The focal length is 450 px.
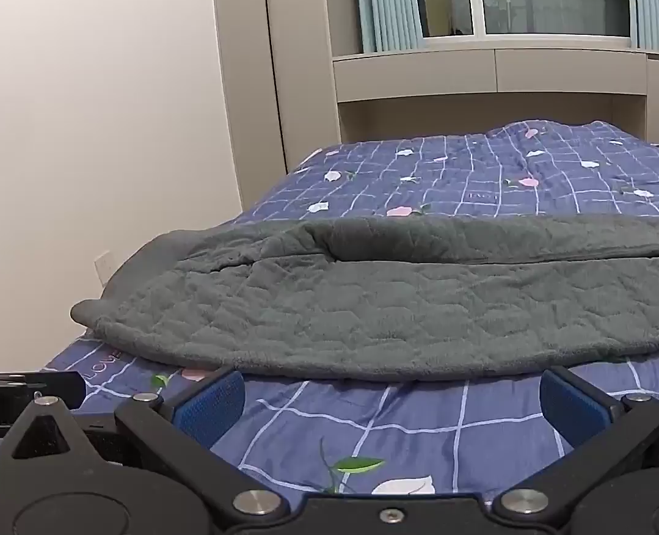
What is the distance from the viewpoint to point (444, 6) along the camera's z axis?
2.122 metres

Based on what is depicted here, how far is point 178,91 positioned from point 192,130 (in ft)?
0.593

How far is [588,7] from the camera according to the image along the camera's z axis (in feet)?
6.440

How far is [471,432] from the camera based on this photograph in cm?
28.5

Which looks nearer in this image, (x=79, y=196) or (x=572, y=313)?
(x=572, y=313)

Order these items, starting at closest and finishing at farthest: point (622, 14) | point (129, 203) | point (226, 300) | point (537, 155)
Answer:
point (226, 300) < point (537, 155) < point (129, 203) < point (622, 14)

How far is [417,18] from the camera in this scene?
6.563 feet

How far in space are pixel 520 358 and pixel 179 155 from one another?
5.504 feet

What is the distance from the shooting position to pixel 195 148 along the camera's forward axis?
1829mm

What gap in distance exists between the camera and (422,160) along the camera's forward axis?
1.078 m

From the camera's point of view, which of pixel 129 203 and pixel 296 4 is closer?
pixel 129 203

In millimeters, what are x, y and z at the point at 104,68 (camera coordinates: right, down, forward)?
(-777, -651, 1302)

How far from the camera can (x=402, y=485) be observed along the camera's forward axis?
25.4 cm

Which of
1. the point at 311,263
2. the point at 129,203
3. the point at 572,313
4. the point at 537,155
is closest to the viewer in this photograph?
the point at 572,313

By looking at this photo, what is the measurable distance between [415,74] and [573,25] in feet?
3.857

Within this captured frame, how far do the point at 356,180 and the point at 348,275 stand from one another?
20.23 inches

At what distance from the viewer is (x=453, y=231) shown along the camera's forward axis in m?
0.514

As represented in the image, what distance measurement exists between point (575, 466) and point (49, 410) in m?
0.098

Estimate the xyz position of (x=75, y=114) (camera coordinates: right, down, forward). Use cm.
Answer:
(-80.7, -46.2, 121.0)

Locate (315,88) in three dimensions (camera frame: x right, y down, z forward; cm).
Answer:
(-7.6, -76.9, 187.8)

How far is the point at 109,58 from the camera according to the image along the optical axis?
1.311 m

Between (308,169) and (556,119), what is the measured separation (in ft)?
4.102

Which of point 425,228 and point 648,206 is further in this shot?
point 648,206
